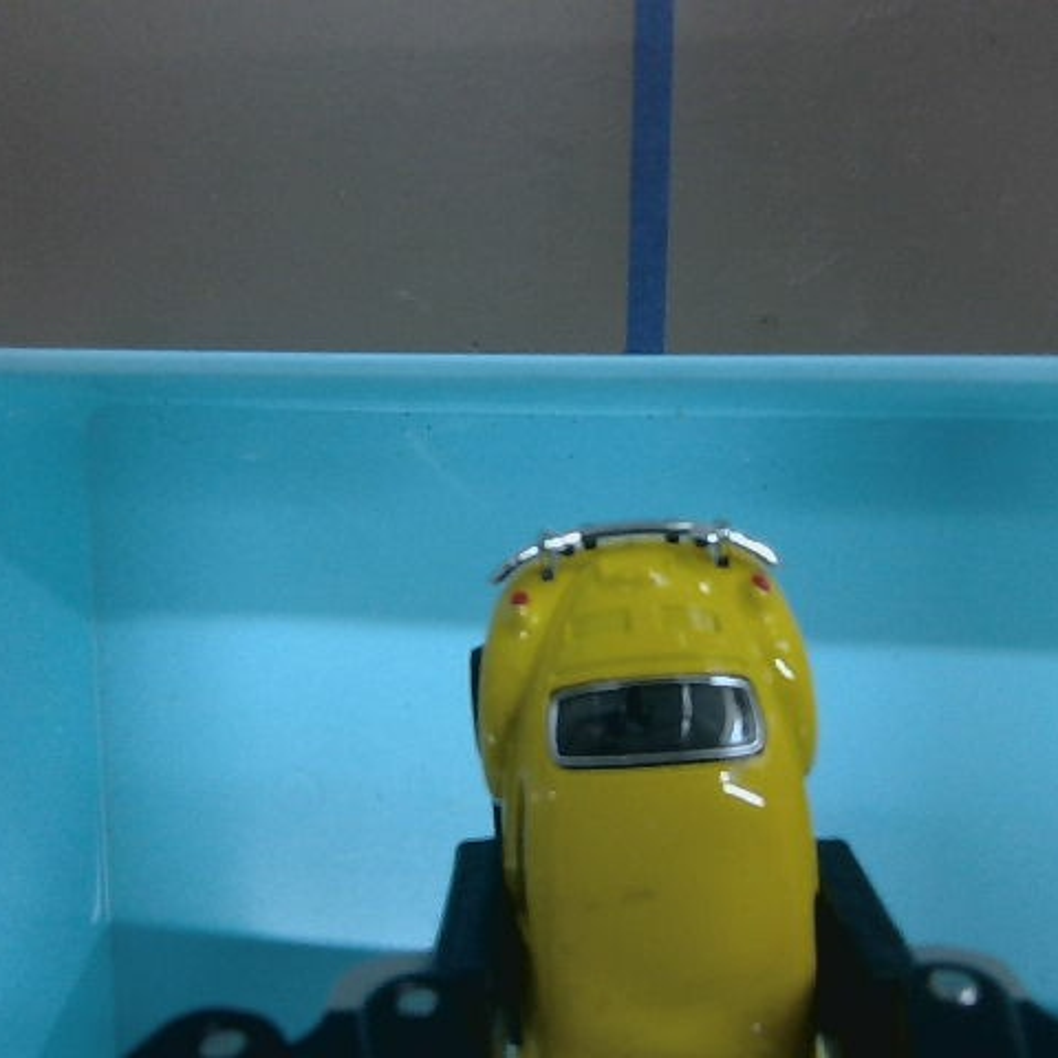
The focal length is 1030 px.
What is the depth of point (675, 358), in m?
0.268
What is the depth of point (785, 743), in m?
0.131
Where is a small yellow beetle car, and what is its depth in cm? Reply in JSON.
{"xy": [649, 726], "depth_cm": 12.7}
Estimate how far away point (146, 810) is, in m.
0.307
